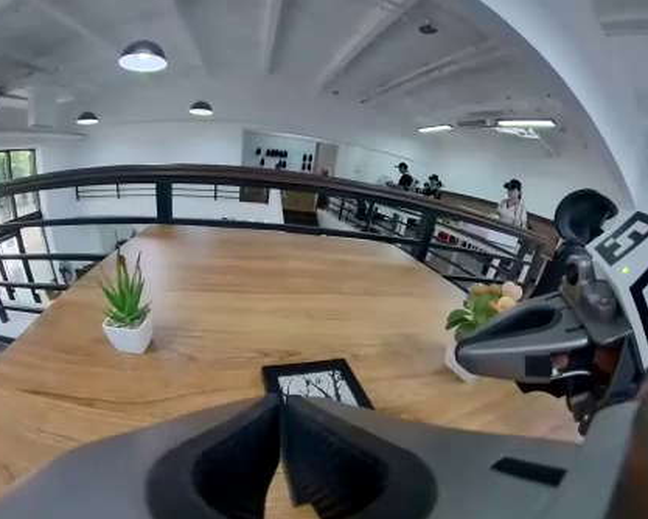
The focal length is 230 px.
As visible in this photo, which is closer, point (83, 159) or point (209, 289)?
point (209, 289)

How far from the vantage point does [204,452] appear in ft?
0.163

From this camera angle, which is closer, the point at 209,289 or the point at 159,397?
the point at 159,397

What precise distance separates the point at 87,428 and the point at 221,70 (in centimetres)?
579.5

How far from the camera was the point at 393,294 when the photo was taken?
55.8cm

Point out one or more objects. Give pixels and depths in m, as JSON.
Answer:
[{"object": "black railing", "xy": [246, 176], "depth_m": 0.856}]

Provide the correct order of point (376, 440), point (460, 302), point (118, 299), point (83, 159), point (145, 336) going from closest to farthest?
point (376, 440), point (118, 299), point (145, 336), point (460, 302), point (83, 159)

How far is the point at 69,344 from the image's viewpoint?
0.605 ft

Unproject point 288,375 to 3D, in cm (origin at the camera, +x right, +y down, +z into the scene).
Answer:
(-3.9, 13.6, 25.3)

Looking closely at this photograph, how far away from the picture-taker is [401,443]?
0.180ft

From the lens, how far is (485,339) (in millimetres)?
184

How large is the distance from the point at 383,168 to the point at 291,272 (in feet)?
20.320

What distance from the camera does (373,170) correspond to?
6.004 metres

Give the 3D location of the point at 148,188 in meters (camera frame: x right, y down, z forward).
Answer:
(-4.069, -1.803, 4.505)

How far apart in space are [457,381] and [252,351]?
1.008ft

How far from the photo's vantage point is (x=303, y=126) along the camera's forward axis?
5314 millimetres

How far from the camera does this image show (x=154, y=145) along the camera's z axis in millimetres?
4480

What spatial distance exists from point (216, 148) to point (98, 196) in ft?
10.606
